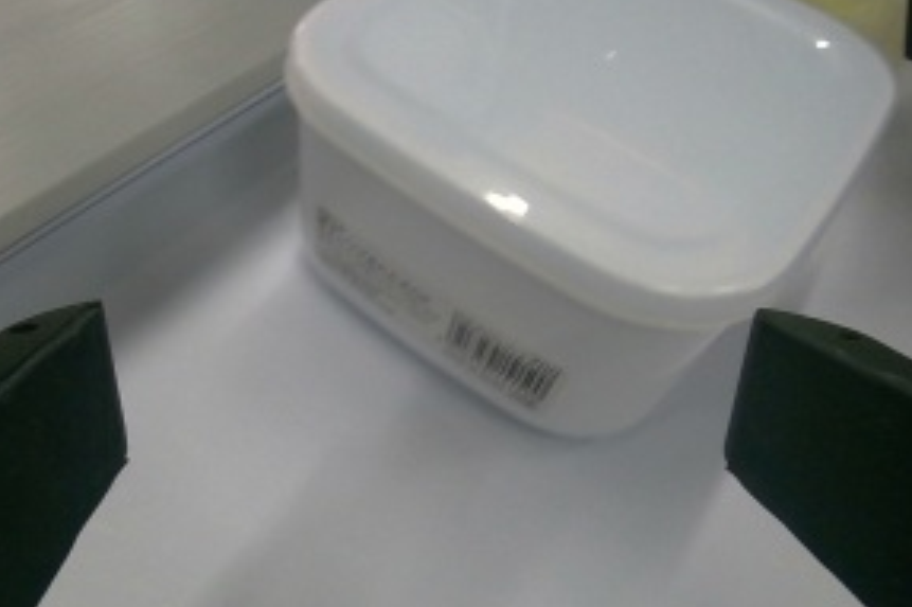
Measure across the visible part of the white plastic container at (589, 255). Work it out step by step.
Physical span ≈ 11.1 cm
Opposite edges: (303, 203), (834, 203)
Span in the image = 834 - 303 = 531 px
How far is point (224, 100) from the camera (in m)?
0.214
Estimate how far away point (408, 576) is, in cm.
14.7
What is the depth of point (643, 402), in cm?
15.4
